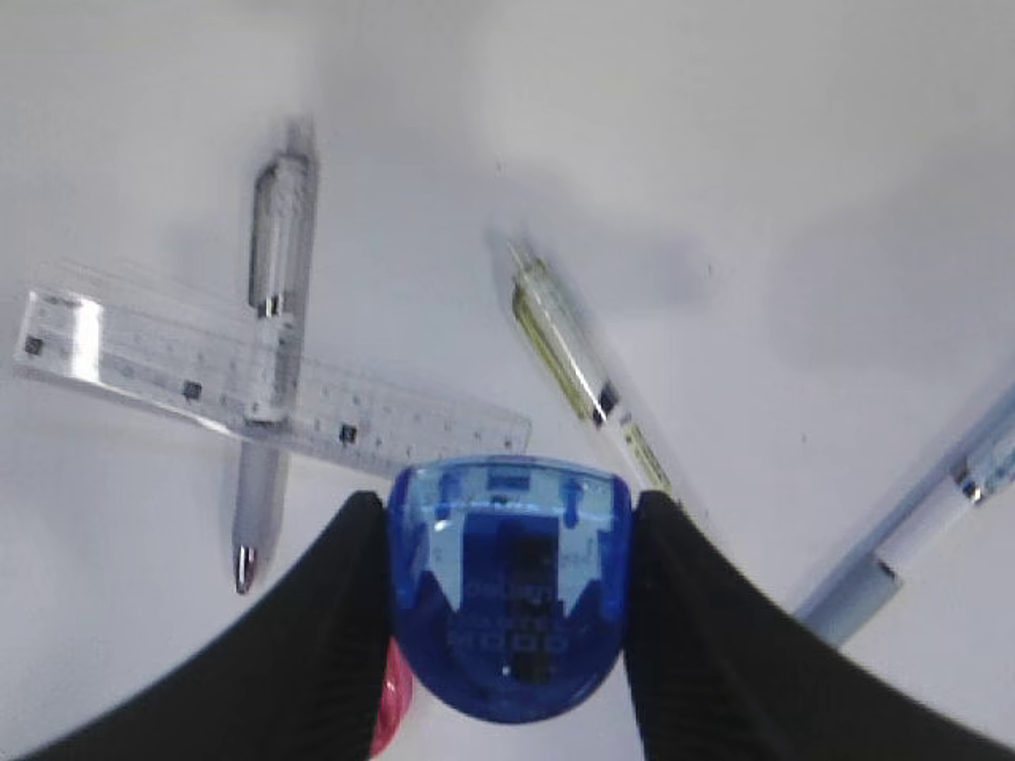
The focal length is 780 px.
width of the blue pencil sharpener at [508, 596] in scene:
3.2 cm
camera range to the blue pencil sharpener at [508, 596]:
10.8 cm
